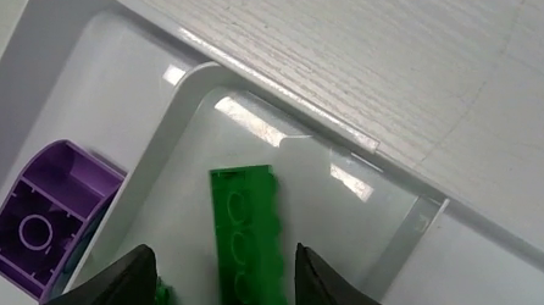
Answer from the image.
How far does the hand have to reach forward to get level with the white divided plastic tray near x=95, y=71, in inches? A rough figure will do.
4 inches
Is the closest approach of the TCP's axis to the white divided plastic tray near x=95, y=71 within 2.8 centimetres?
no
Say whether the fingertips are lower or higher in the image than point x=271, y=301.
higher
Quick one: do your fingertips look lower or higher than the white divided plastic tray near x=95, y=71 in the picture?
lower
